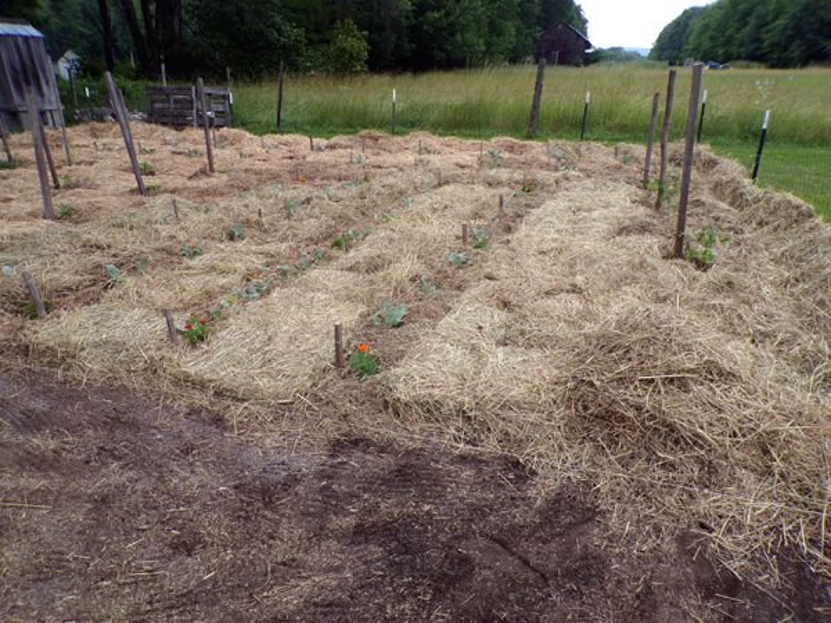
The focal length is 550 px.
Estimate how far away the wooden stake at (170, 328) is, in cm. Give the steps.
Endpoints: (167, 308), (174, 343)
True size ≈ 23.0 cm
Size in the image = √((174 - 167)² + (343 - 308)²) = 36 px
Distance = focal length × true size / size in the image = 550 × 23.0 / 36 = 351.4 cm
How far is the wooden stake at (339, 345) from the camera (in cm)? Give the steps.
Endpoints: (337, 322), (339, 368)
True size ≈ 27.8 cm
Size in the image = √((339 - 337)² + (368 - 322)²) = 46 px
Distance = focal length × true size / size in the image = 550 × 27.8 / 46 = 332.4 cm
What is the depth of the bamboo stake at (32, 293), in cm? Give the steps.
Endpoints: (24, 268), (44, 315)
True size ≈ 37.2 cm
Size in the image = √((44 - 24)² + (315 - 268)²) = 51 px
Distance = focal length × true size / size in the image = 550 × 37.2 / 51 = 401.2 cm
